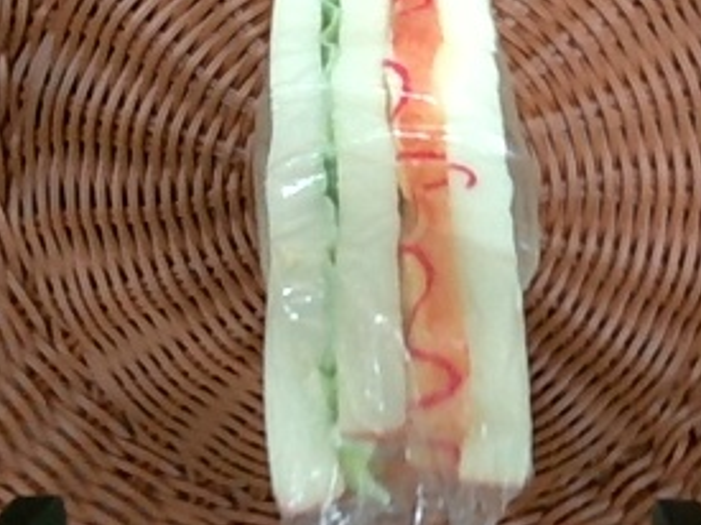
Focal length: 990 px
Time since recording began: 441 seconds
> I'd like the distance from the camera to the sandwich at [388, 225]. I need it in cm.
18.9
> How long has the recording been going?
441 seconds
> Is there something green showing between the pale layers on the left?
Yes, there is.
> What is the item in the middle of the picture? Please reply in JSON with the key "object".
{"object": "sandwich"}
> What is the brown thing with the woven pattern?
A wicker basket
